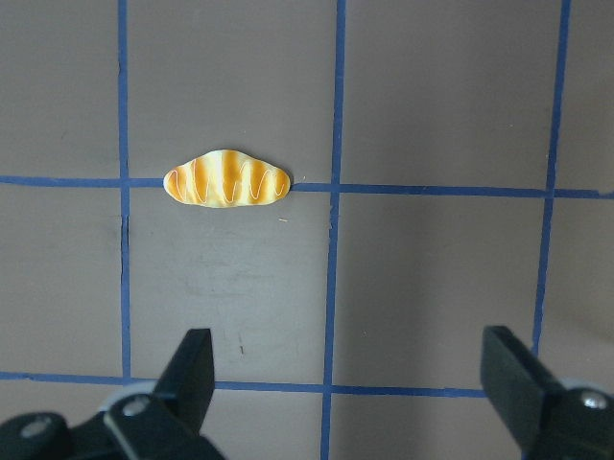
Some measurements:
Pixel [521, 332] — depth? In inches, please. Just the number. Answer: 20.2
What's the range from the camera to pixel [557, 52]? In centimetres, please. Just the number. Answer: 47.7
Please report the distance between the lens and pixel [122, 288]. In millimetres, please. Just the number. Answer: 519
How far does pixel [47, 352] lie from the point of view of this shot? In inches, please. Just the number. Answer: 20.9
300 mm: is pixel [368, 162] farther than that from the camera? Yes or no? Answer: Yes.
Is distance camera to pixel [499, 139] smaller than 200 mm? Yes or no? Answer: No.
